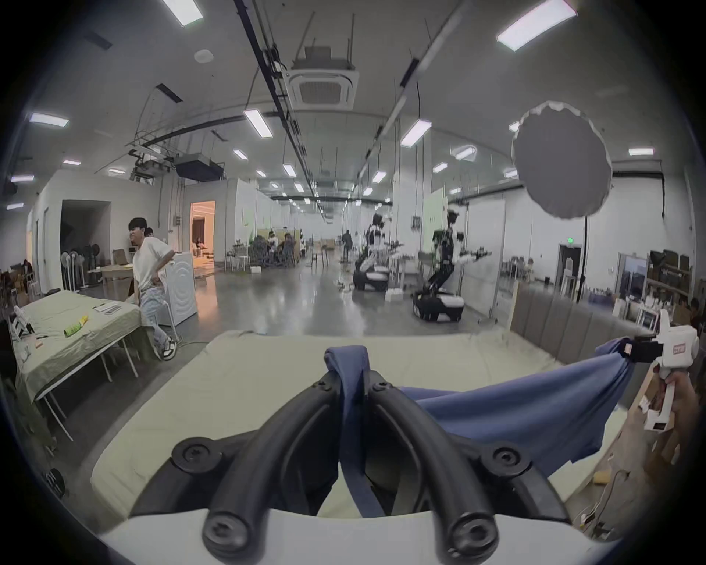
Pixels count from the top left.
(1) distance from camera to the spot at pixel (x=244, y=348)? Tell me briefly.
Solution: Measured from the camera, the spot at pixel (x=244, y=348) is 3.1 feet away.
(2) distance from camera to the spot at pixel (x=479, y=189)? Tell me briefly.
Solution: Measured from the camera, the spot at pixel (x=479, y=189) is 26.3 feet away.
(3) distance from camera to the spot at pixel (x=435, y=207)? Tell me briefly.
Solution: Measured from the camera, the spot at pixel (x=435, y=207) is 12.7 feet away.
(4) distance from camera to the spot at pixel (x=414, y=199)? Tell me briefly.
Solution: Measured from the camera, the spot at pixel (x=414, y=199) is 19.7 feet away.
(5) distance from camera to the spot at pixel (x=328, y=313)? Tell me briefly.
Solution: Measured from the camera, the spot at pixel (x=328, y=313) is 9.7 feet away.
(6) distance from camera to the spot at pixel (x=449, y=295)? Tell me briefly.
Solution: Measured from the camera, the spot at pixel (x=449, y=295) is 9.2 feet away.
